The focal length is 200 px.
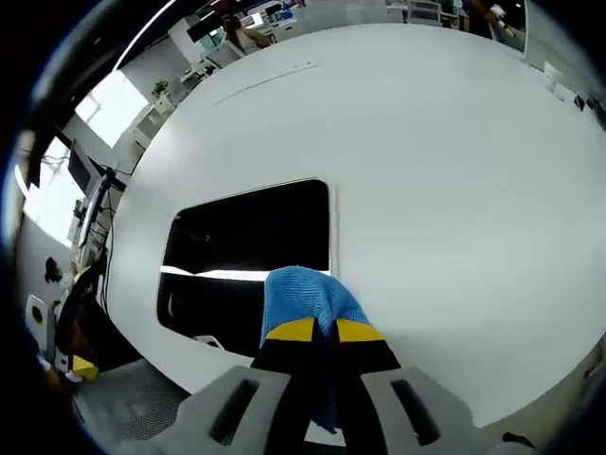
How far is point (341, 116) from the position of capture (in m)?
0.211

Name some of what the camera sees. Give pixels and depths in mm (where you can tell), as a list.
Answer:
- dark rectangular mirror (251, 246)
- white table (454, 171): 142 mm
- blue cleaning cloth (301, 294): 109 mm

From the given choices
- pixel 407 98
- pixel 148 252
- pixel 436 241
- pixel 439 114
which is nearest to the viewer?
pixel 436 241

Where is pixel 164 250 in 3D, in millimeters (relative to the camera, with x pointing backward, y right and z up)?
(-211, -198, -27)

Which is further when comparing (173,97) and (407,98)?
(173,97)

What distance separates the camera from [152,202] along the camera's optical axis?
0.284 m

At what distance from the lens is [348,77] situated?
256mm

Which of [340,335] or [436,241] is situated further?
[436,241]

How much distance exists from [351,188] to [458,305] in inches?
4.99

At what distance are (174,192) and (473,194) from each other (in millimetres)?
386

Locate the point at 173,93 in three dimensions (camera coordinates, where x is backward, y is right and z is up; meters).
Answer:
(-2.247, -2.474, 2.436)

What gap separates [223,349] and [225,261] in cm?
8.0

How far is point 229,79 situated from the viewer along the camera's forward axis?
0.479 meters

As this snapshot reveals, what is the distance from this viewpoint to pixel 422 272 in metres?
0.122

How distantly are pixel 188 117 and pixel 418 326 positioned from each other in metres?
0.667

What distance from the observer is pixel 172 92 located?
2230mm

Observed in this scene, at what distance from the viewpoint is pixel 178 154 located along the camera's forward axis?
324 millimetres

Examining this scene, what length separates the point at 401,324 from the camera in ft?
0.370
